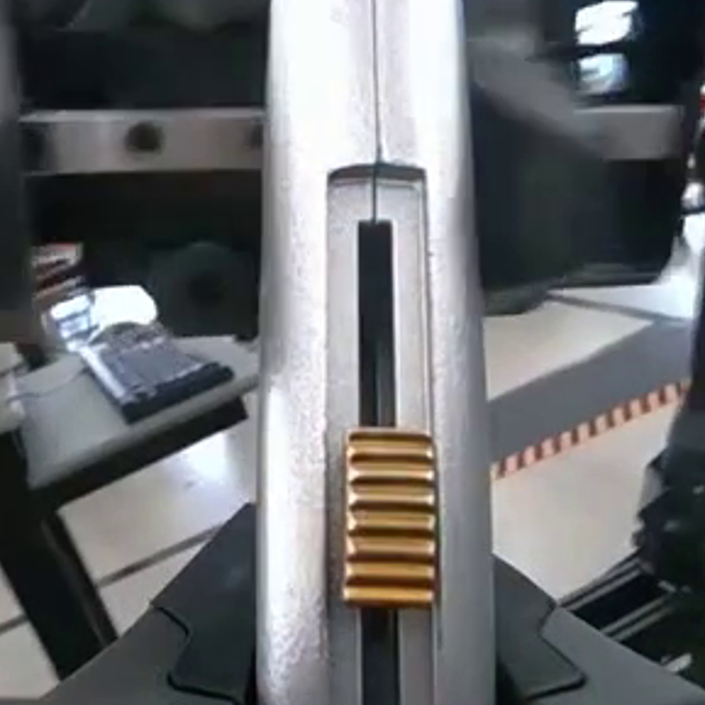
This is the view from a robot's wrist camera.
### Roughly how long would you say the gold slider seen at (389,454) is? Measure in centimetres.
1.4 centimetres

